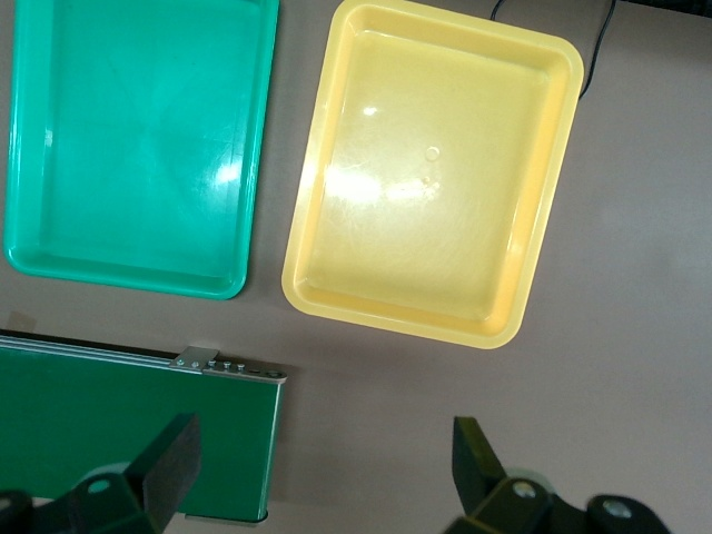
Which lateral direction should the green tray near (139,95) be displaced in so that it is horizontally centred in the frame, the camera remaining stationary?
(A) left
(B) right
B
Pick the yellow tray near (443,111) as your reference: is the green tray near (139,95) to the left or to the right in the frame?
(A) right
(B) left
B
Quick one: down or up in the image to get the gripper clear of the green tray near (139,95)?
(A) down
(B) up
A
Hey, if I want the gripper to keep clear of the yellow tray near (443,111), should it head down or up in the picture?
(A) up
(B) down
B
